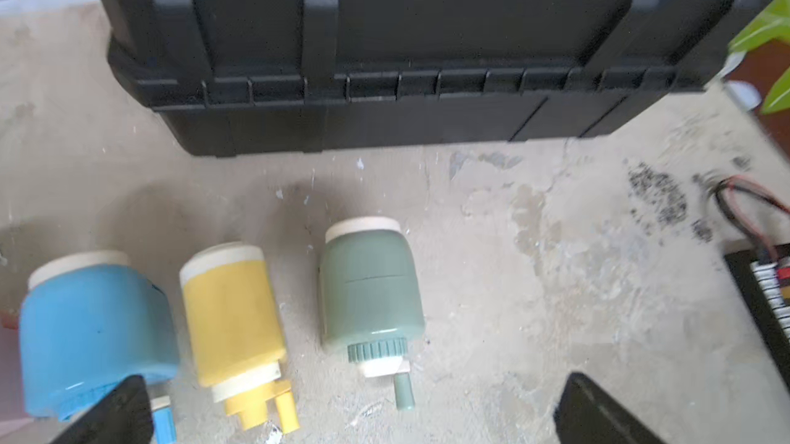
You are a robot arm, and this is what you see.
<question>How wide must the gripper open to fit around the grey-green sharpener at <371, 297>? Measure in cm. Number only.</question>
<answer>5.8</answer>
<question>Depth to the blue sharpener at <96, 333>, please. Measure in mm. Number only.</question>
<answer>202</answer>
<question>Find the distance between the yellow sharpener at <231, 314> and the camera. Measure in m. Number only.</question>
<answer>0.213</answer>
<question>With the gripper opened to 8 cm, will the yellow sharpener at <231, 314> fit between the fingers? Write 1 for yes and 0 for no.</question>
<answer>1</answer>
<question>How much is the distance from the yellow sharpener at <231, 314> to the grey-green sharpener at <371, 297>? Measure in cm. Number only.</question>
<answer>7.3</answer>
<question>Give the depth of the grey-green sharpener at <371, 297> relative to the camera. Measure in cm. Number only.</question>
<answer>22.5</answer>
